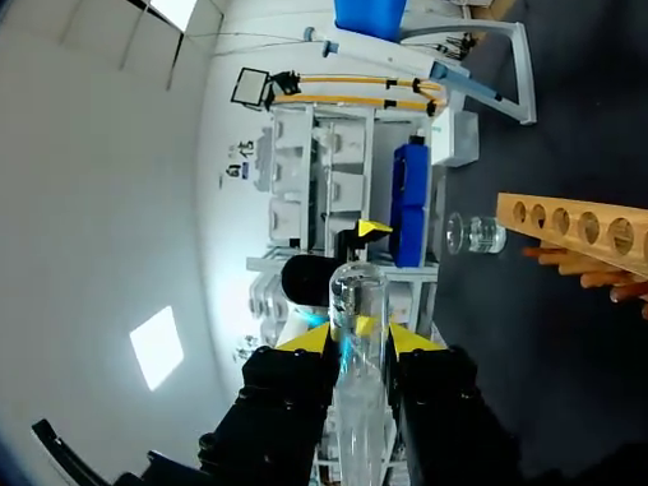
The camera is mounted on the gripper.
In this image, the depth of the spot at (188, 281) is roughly 252 cm.
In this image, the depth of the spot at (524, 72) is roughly 23 cm.
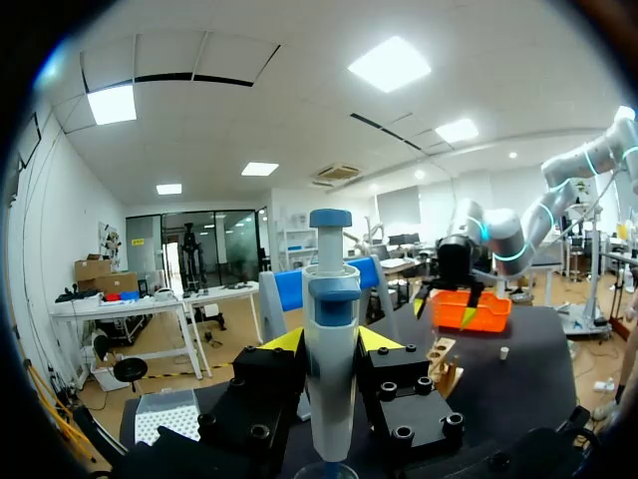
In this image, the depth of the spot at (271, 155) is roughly 323 cm.
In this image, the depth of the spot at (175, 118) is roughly 156 cm.
